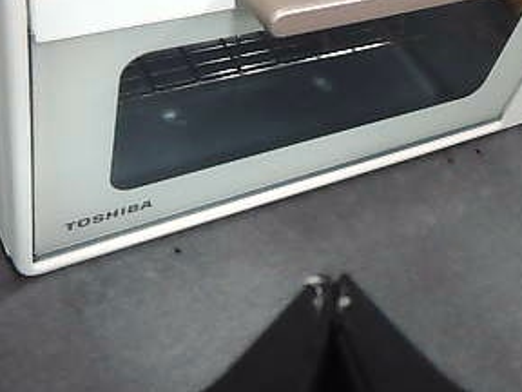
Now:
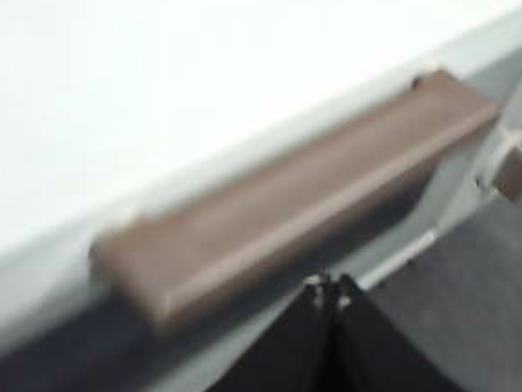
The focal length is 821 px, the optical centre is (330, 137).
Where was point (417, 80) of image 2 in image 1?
out of view
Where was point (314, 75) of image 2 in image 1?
out of view
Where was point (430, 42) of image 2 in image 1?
out of view
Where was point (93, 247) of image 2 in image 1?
out of view
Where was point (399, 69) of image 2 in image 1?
out of view
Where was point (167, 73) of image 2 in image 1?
out of view
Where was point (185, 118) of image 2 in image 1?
out of view
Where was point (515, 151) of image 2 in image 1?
out of view
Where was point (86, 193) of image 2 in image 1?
out of view
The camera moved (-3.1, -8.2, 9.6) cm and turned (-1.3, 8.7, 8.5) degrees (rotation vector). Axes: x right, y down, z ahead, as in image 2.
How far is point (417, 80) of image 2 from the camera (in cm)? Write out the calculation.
Same point in image 1: out of view, so can't triangulate
Depth ≈ 27.2 cm
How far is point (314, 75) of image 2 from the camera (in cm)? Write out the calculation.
Same point in image 1: out of view, so can't triangulate
Depth ≈ 24.2 cm
